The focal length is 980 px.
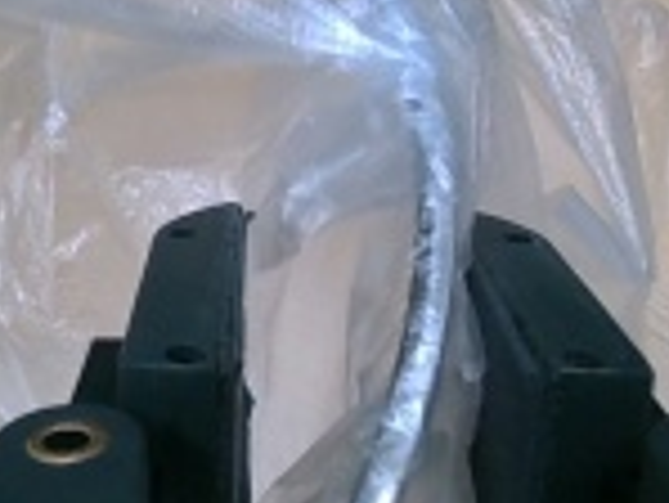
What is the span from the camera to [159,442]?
0.071 m

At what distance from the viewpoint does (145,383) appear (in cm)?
7.0

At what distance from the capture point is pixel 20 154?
0.612 ft

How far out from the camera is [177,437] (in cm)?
7.1

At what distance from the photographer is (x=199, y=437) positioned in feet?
0.233

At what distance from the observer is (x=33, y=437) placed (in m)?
0.065

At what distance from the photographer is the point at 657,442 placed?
70 mm

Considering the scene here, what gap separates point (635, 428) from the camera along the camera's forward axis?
75 mm

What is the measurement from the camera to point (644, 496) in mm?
69
